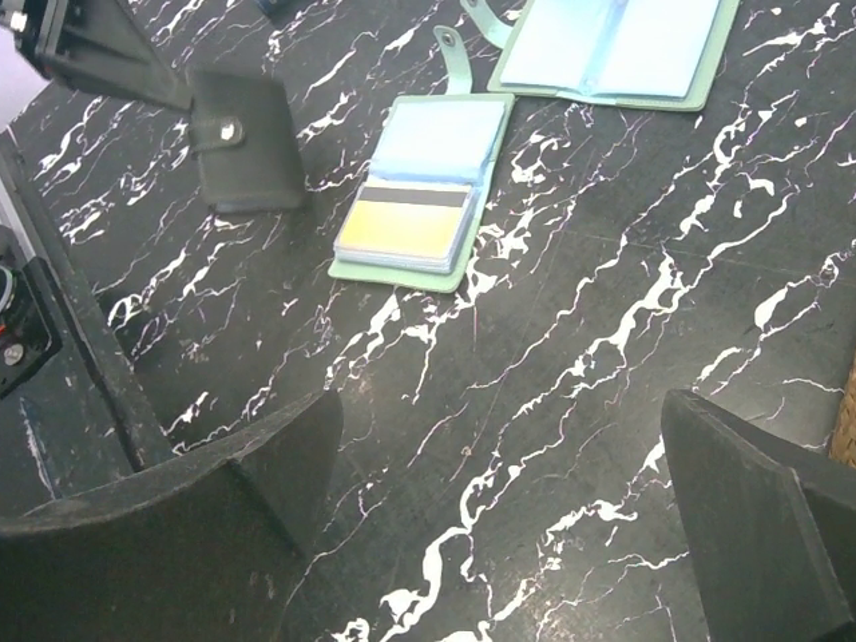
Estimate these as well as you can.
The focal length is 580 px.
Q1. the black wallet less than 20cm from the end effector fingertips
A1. no

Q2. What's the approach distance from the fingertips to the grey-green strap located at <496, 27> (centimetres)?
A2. 38.8cm

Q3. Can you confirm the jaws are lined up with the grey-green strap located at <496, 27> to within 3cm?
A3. no

